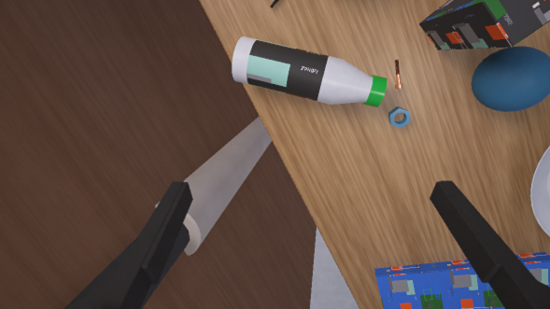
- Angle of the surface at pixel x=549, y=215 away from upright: 59°
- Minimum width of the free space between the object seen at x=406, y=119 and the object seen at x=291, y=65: 22 mm
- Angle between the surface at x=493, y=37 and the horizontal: 90°
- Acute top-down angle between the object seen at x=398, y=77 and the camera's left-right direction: 76°
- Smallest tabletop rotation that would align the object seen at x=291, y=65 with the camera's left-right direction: 11°
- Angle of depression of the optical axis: 65°
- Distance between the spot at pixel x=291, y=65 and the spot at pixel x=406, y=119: 135 mm
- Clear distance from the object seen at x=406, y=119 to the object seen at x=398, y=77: 20 mm
